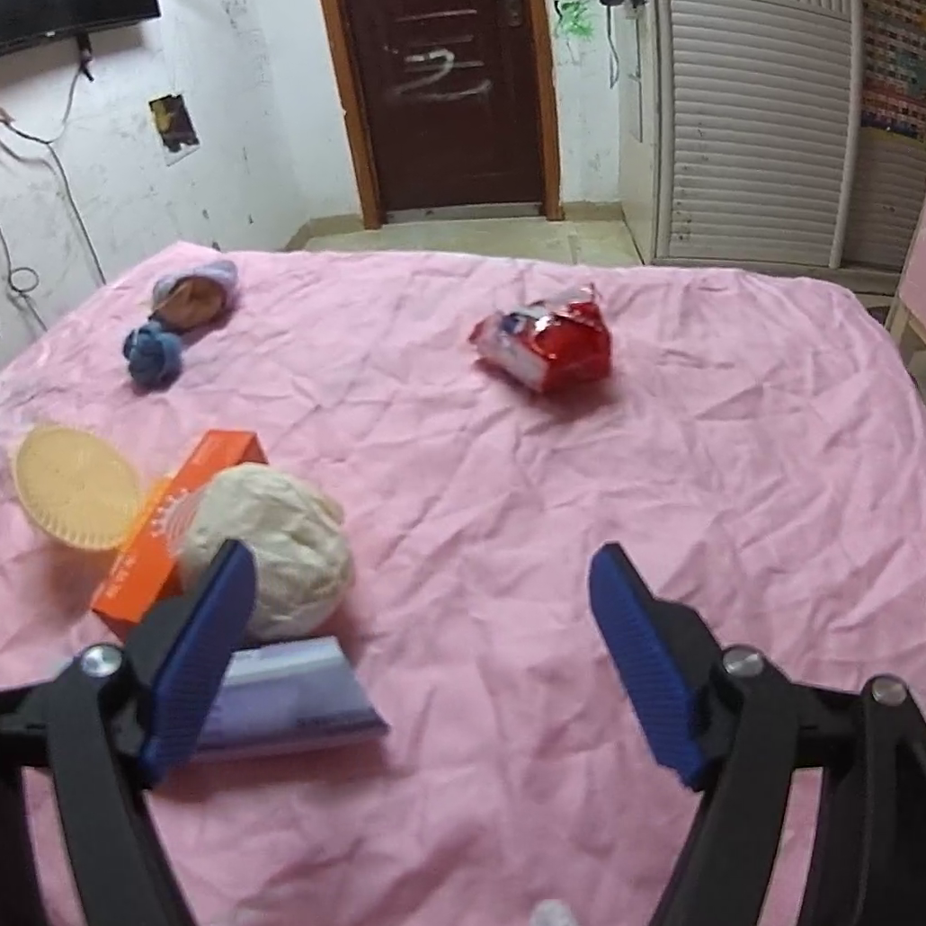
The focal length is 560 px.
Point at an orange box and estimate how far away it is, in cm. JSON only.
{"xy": [176, 520], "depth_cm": 17.2}
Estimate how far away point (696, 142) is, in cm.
144.6
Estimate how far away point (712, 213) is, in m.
1.596
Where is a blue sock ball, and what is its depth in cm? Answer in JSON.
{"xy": [154, 355], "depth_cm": 28.2}
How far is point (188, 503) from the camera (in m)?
0.173
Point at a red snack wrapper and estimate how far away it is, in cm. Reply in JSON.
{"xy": [545, 342], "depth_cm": 22.3}
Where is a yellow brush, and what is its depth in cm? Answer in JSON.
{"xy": [77, 485], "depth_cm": 20.0}
